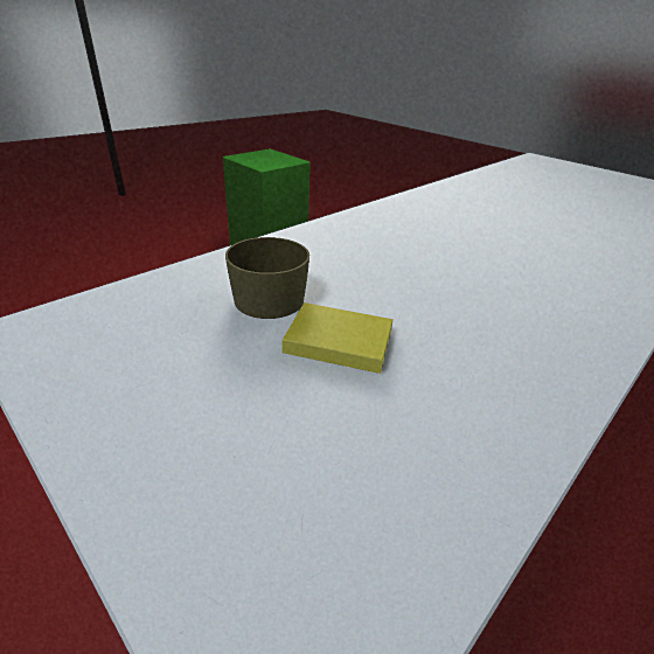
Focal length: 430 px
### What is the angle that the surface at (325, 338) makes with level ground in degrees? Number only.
0

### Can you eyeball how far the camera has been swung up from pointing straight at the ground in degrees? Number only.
55

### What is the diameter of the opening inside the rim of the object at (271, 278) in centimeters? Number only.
9.1

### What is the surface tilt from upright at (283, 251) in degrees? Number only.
5

